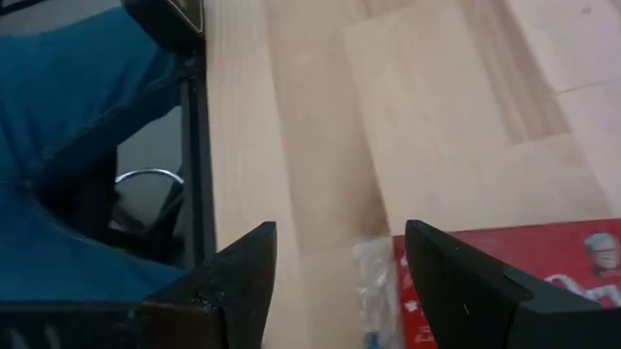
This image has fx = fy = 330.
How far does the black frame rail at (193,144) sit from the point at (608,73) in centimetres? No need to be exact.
22 centimeters
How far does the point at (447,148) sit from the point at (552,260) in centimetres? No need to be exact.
7 centimeters
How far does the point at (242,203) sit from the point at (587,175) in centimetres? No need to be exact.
17 centimeters
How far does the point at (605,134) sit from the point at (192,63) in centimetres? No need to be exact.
23 centimeters
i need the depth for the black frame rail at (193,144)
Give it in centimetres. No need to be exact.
20 centimeters
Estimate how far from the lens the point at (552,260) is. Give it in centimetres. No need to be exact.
13 centimeters
